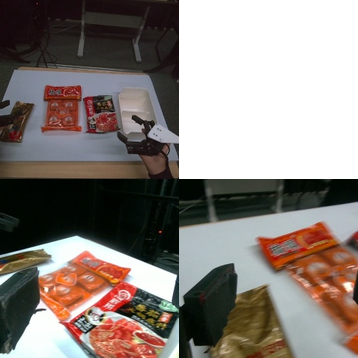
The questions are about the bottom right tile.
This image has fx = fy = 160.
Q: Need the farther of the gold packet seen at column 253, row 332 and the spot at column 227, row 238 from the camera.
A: spot at column 227, row 238
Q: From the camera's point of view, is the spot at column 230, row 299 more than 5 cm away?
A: yes
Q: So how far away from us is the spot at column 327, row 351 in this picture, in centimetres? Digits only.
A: 19.2
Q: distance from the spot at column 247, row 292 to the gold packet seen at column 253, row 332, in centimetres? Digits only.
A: 5.8
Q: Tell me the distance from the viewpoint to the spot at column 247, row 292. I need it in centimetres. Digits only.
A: 22.9
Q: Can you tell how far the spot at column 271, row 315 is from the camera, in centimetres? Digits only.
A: 20.5
